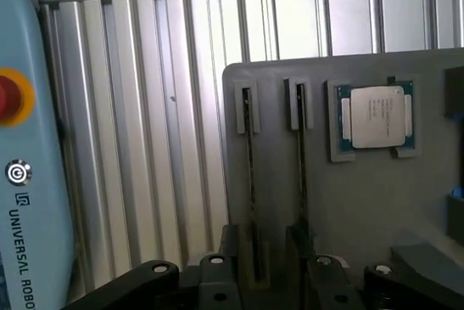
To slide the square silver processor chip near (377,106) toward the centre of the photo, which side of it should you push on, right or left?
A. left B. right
B
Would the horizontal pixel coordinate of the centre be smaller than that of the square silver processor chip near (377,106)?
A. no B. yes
B
